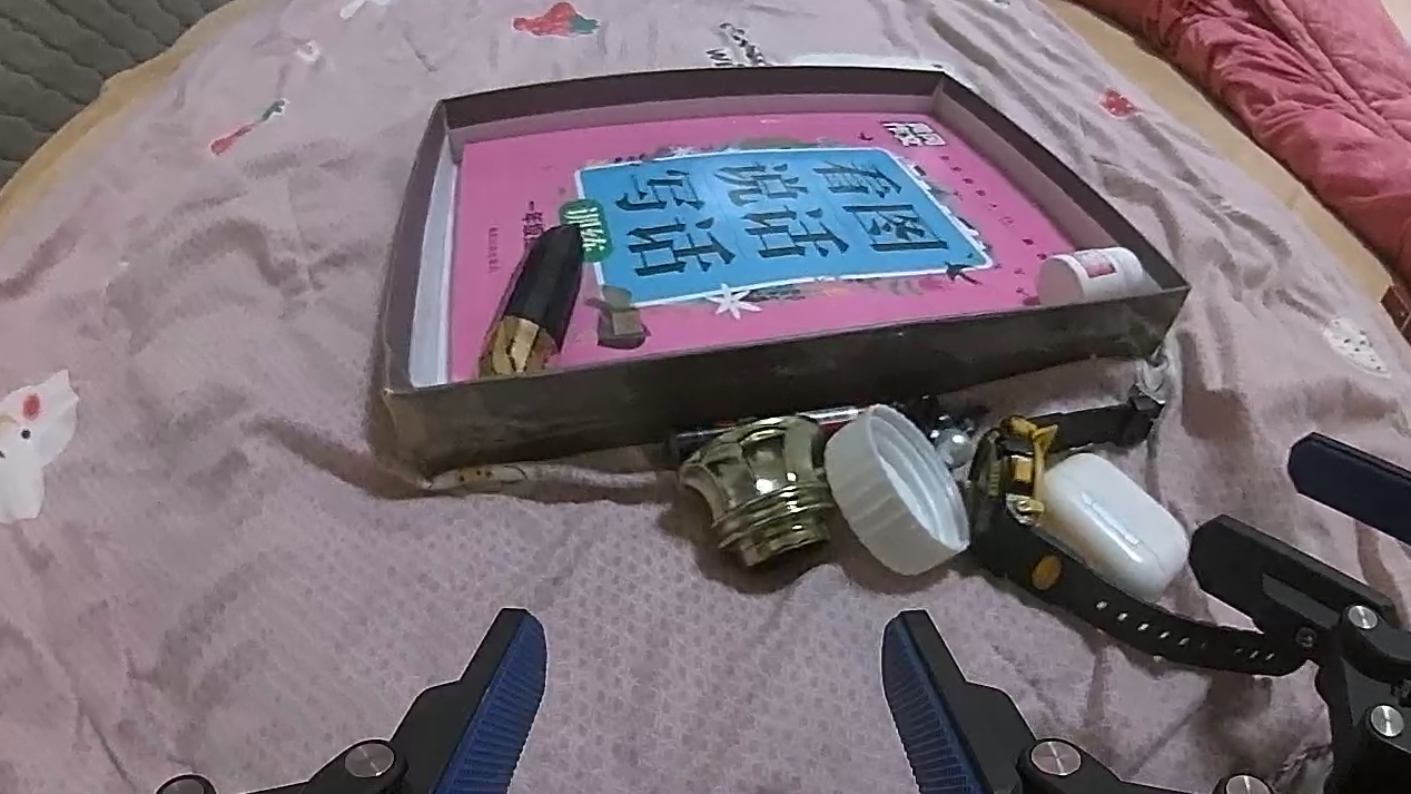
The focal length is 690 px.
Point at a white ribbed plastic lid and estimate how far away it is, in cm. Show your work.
Location: (895, 491)
Edges: (849, 423), (942, 562)
Size in pixels = √((942 − 849)² + (562 − 423)²) = 167 px
True size ≈ 4.7 cm
Distance = focal length × true size ÷ size in pixels = 690 × 4.7 ÷ 167 = 19.4 cm
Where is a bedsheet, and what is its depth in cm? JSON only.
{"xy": [227, 592], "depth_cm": 15.7}
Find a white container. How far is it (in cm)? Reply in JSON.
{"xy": [1079, 275], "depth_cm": 23.6}
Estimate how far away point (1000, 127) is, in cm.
33.4
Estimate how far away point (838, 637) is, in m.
0.176
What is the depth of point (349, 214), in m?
0.286
